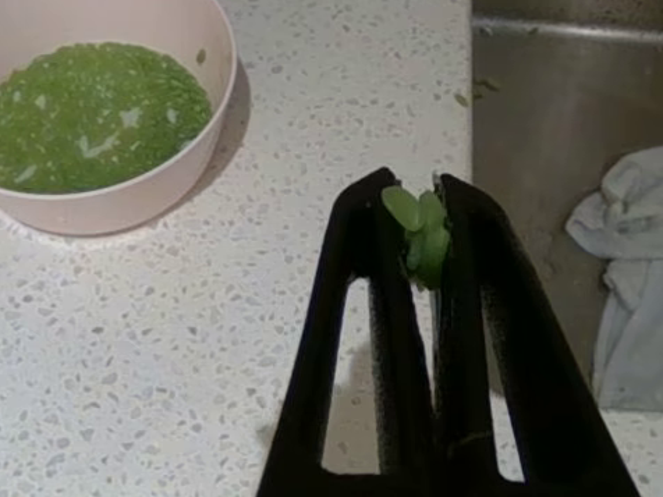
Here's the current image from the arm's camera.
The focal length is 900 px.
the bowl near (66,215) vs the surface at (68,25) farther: the surface at (68,25)
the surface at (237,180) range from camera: 14 in
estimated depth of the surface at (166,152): 14 in
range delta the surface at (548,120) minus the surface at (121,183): 12 in
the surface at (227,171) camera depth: 14 in
